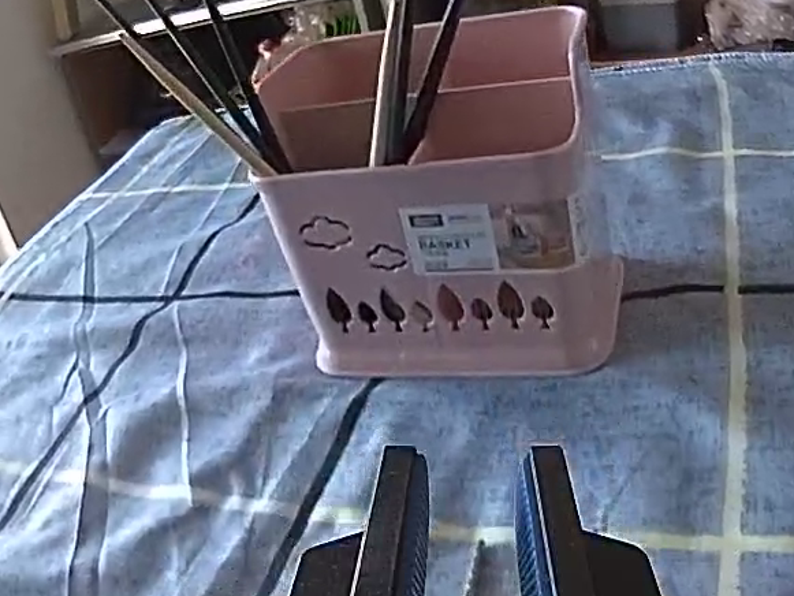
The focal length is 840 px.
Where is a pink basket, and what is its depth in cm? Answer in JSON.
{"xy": [458, 261], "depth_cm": 36.1}
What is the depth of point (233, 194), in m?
0.628
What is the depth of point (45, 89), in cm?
155.6
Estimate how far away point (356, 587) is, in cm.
9.0
